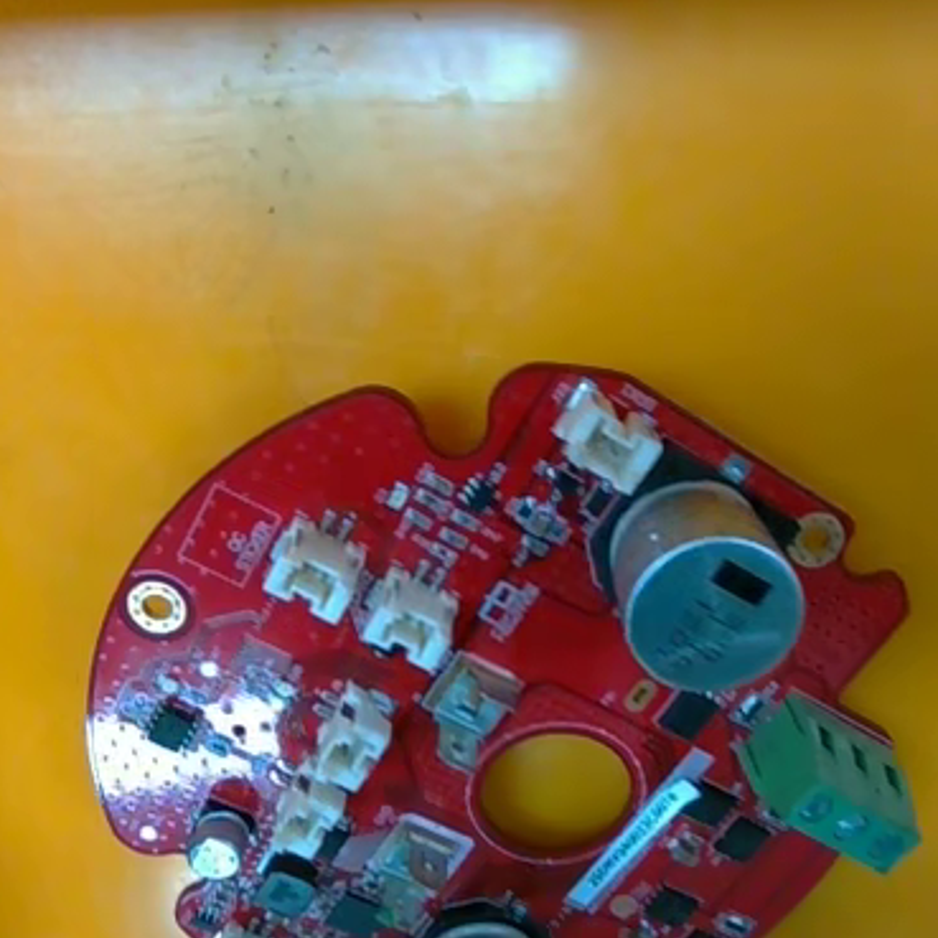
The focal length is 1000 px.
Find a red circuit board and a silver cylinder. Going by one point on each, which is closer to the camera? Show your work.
Red circuit board: at (255, 687), depth ≈ 10.9 cm
Silver cylinder: at (695, 585), depth ≈ 8.8 cm
Depths: 8.8 < 10.9
Closer: silver cylinder
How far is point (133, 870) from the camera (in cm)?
13.9
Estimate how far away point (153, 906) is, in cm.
14.2
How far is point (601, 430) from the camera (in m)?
0.093
